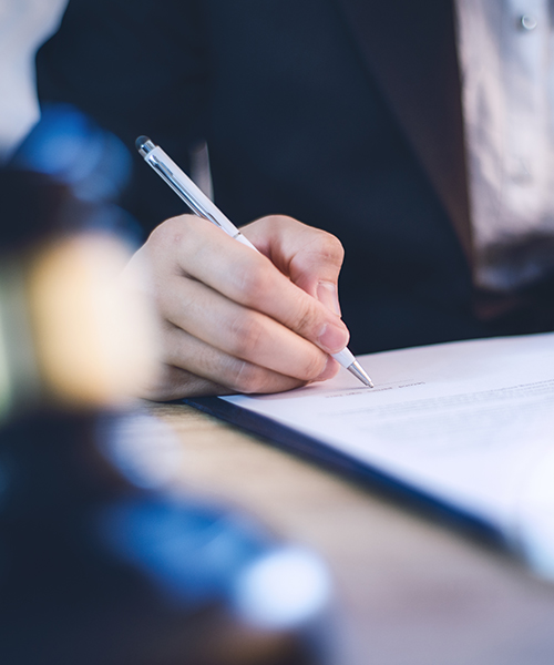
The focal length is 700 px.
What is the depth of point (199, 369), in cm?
42.1
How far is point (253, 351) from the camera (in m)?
0.40
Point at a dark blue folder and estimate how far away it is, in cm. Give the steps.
Position in the image: (351, 468)
Edges: (185, 399), (506, 541)
Apparent span = √((506 - 185)² + (541 - 399)²) = 351 px
Actual span ≈ 14.5 cm
Distance = focal length · actual span / apparent span = 700 · 14.5 / 351 = 28.9 cm
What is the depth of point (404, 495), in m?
0.27
